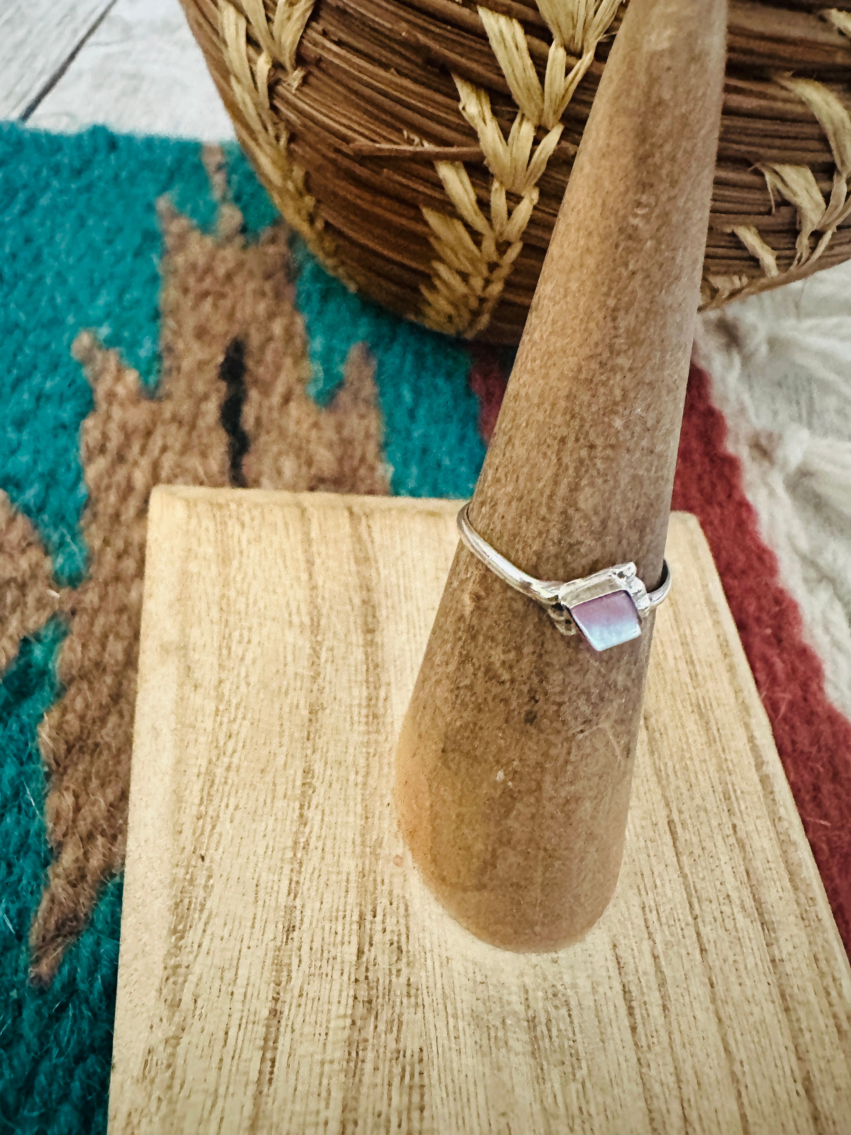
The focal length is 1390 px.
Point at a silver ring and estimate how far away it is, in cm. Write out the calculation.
Location: (579, 598)
Endpoints: (461, 537), (645, 616)
Size in the image = sqrt((645 - 461)**2 + (616 - 537)**2) = 200 px
True size ~ 1.8 cm
Depth = focal length * true size / size in the image = 1390 * 1.8 / 200 = 12.5 cm
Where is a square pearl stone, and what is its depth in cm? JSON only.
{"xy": [607, 620], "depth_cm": 12.7}
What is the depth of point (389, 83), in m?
0.158
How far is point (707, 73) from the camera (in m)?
0.115
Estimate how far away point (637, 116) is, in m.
0.116
